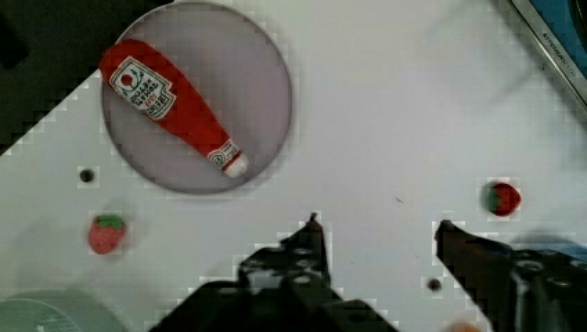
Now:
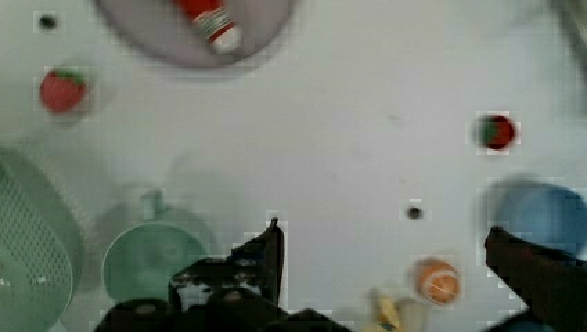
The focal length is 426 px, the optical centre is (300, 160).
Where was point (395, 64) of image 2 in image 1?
out of view
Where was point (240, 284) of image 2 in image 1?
on the gripper
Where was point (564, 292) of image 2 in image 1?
on the gripper
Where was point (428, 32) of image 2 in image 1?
out of view
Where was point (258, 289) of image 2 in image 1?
on the gripper
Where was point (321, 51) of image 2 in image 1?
out of view
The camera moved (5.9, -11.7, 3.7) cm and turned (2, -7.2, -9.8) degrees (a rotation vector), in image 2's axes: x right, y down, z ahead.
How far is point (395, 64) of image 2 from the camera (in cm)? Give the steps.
Match in image 1: out of view, so can't triangulate
Depth ≈ 55.2 cm
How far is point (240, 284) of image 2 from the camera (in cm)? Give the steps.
Match in image 1: it moves with the camera, so can't triangulate
Depth ≈ 11.2 cm
